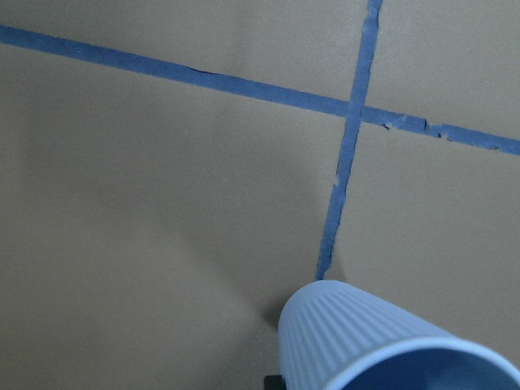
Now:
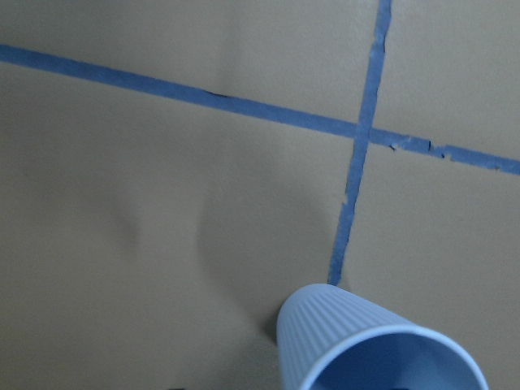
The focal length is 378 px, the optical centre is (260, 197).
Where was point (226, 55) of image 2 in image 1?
[211, 30]
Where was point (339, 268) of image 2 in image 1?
[329, 252]
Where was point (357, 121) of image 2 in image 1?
[348, 99]
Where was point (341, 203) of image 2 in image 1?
[332, 184]
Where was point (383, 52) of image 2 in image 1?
[377, 27]
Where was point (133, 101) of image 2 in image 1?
[115, 79]
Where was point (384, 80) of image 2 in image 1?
[378, 56]
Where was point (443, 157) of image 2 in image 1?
[439, 136]
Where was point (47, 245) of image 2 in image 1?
[29, 227]
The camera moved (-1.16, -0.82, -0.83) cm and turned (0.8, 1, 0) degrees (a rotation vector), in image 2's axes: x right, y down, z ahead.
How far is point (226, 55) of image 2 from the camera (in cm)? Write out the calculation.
Same point in image 1: (211, 30)
Lens distortion: small
Without the rotation = (211, 30) rotated by (-0.8, -1, 0) degrees = (205, 36)
Shift in x = 205 - 226 = -21 px
Pixels from centre = 205 - 260 = -55 px
Depth = (focal length * move right - pixels from centre * move ahead) / shift = (378 * (-1.16) - (-55) * (-0.83)) / (-21) = (-438.48 - 45.65) / (-21) = -484.13 / (-21) = 23.1 cm
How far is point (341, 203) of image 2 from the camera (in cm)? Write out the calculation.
Same point in image 1: (332, 184)
Lens distortion: small
Without the rotation = (332, 184) rotated by (-0.8, -1, 0) degrees = (325, 189)
Shift in x = 325 - 341 = -16 px
Pixels from centre = 325 - 260 = 65 px
Depth = (focal length * move right - pixels from centre * move ahead) / shift = (378 * (-1.16) - 65 * (-0.83)) / (-16) = (-438.48 - (-53.95)) / (-16) = -384.53 / (-16) = 24.0 cm
